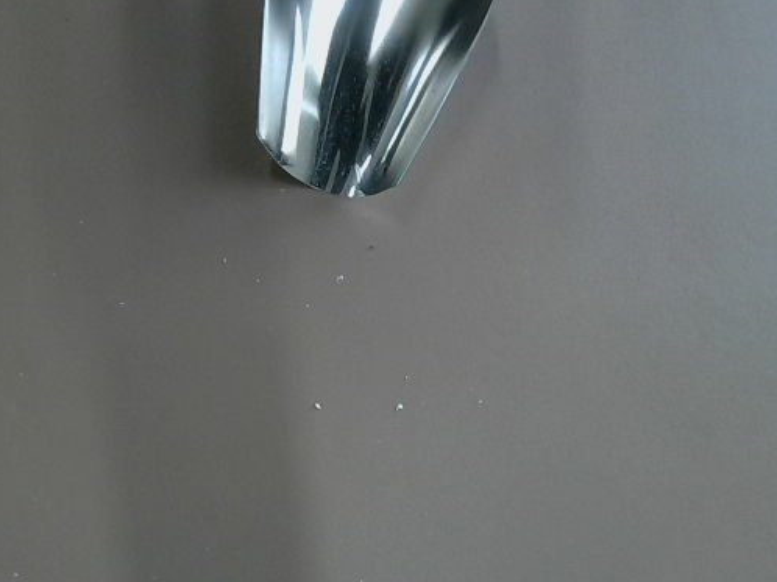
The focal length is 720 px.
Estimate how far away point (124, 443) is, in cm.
35.2
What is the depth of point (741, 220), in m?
0.335
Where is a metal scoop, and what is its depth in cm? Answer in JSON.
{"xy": [373, 52], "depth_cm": 31.6}
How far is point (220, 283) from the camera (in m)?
0.347
